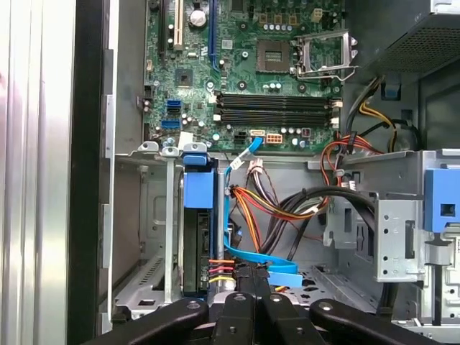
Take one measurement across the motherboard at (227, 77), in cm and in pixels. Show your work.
True size ≈ 23.1 cm
Edge pixels: (144, 77), (334, 77)
Size in the image = 334 − 144 = 190 px
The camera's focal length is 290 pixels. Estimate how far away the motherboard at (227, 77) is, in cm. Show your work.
Depth = focal length × true size ÷ size in the image = 290 × 23.1 ÷ 190 = 35.3 cm
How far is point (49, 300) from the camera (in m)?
0.354
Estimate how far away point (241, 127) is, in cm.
35.0
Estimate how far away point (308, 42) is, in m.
0.349
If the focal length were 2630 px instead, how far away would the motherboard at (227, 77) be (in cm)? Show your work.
Depth = focal length × true size ÷ size in the image = 2630 × 23.1 ÷ 190 = 319.8 cm
